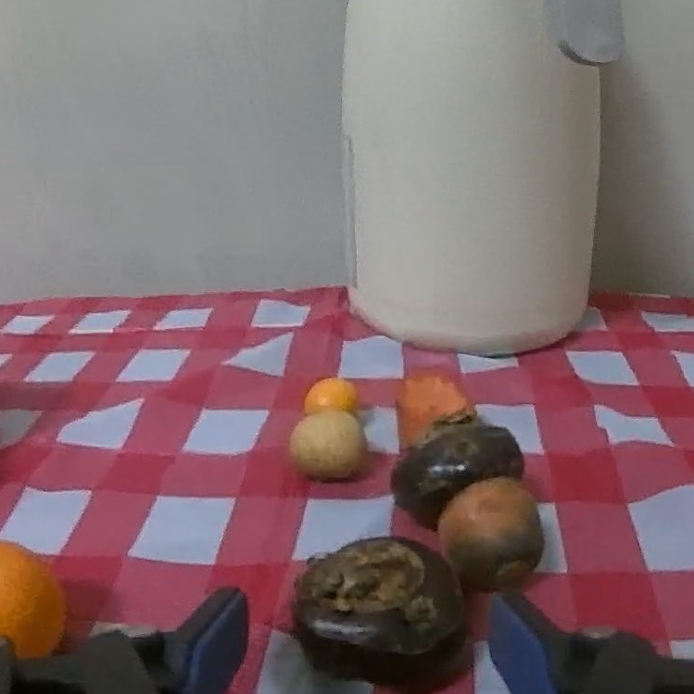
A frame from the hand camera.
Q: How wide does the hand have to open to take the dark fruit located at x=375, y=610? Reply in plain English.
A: In reality, the dark fruit located at x=375, y=610 is 42mm wide.
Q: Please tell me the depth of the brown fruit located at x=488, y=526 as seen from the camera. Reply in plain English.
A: As far as I can tell, the brown fruit located at x=488, y=526 is 186mm from the camera.
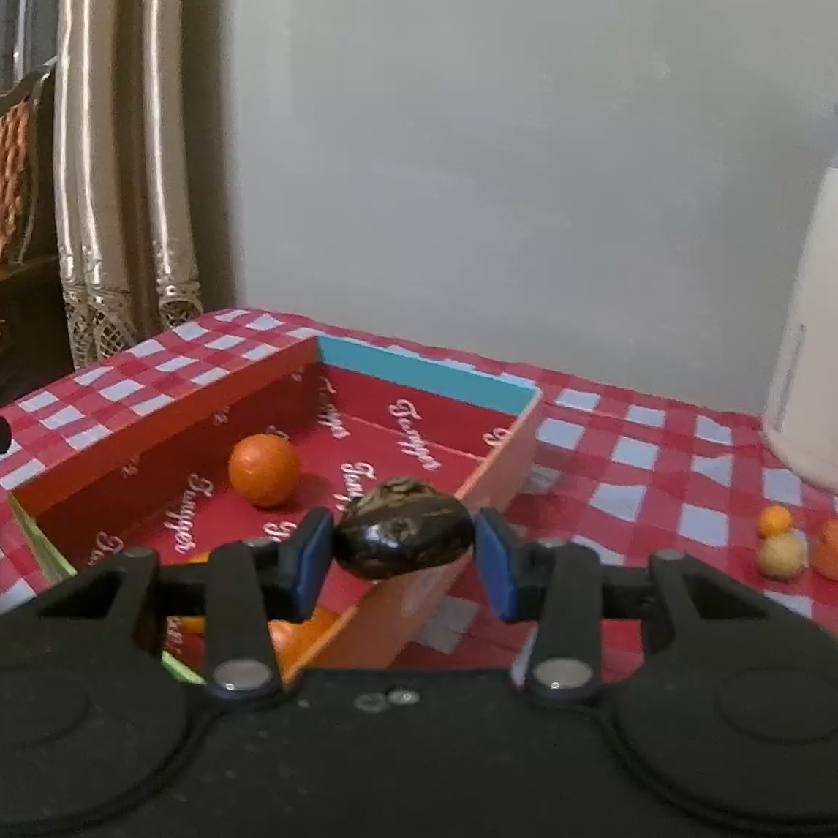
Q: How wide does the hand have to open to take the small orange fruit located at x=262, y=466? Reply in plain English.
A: In reality, the small orange fruit located at x=262, y=466 is 39mm wide.
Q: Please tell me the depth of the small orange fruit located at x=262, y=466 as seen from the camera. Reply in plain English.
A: As far as I can tell, the small orange fruit located at x=262, y=466 is 279mm from the camera.
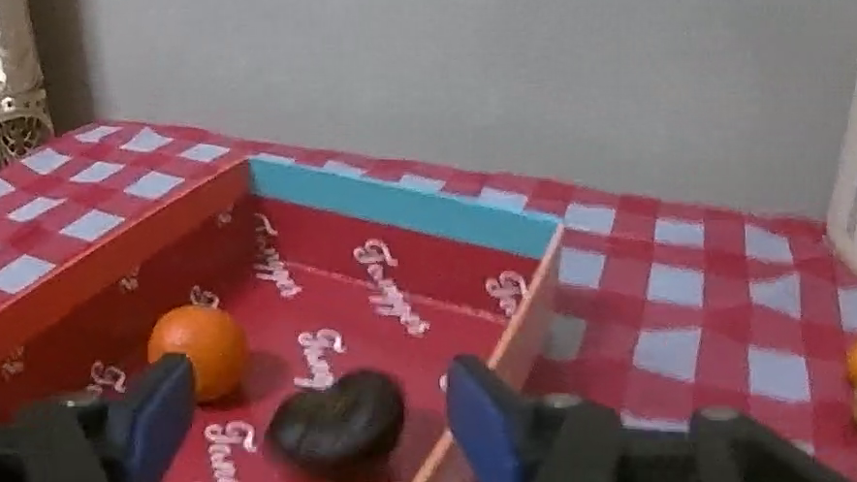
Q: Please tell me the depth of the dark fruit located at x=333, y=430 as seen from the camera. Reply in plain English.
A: As far as I can tell, the dark fruit located at x=333, y=430 is 231mm from the camera.
